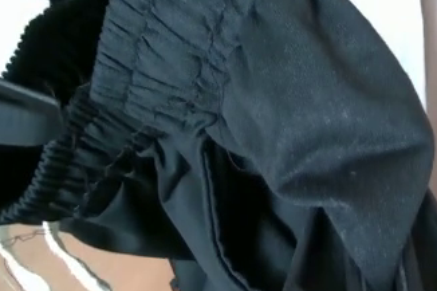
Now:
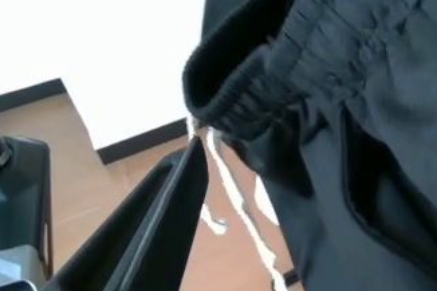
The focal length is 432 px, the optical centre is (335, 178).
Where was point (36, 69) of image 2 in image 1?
out of view
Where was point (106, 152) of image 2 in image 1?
out of view
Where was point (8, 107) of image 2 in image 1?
out of view
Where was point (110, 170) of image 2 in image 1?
out of view
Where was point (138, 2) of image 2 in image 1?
out of view
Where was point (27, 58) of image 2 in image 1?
out of view
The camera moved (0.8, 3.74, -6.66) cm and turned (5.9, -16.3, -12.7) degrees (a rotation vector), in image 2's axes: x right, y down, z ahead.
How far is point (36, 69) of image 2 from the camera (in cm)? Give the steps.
Same point in image 1: out of view, so can't triangulate
Depth by eye ≈ 198.8 cm
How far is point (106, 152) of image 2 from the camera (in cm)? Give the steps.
Same point in image 1: out of view, so can't triangulate
Depth by eye ≈ 188.8 cm
